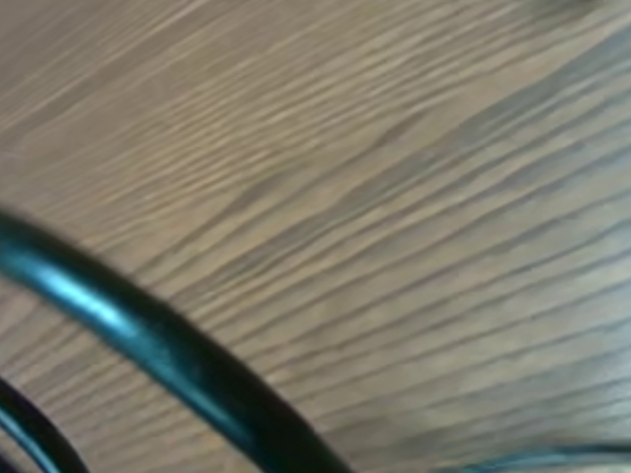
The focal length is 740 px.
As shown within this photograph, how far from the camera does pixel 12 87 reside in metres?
0.445

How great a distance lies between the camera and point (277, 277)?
0.293m

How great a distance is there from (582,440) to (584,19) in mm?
132

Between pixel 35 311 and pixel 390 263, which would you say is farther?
pixel 35 311

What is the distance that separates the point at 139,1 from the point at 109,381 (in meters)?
0.183

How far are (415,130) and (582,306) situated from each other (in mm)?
90

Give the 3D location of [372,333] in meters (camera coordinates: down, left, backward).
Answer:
(0.034, -0.021, -0.259)

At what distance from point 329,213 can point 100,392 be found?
0.475 feet

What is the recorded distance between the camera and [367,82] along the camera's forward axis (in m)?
0.280

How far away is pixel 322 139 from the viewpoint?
0.290 meters

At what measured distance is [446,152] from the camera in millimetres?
252

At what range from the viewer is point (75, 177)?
1.286 ft

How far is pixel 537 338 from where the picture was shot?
218 mm

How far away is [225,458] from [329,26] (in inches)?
6.88

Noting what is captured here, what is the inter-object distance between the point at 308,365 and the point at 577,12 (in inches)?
6.10

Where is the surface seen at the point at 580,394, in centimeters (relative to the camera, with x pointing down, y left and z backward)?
(4.7, -7.8, -20.6)

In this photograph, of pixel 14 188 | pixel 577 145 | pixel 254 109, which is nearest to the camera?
pixel 577 145

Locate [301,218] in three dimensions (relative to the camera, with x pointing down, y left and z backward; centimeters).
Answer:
(-0.7, 0.4, -29.0)

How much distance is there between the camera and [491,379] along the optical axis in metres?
0.225

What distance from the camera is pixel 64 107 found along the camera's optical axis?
0.409 meters

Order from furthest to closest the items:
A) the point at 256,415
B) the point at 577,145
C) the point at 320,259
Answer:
the point at 320,259 > the point at 577,145 > the point at 256,415

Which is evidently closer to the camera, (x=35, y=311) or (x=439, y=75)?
(x=439, y=75)

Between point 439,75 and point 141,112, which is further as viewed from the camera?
point 141,112
